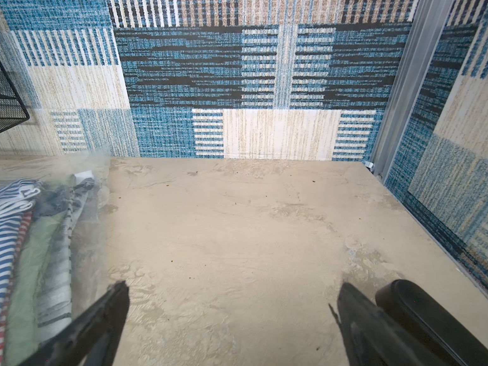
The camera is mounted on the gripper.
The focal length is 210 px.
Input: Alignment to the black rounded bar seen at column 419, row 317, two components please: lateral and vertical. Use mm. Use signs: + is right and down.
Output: (131, 63)
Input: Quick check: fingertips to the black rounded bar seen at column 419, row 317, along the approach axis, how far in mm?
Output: 32
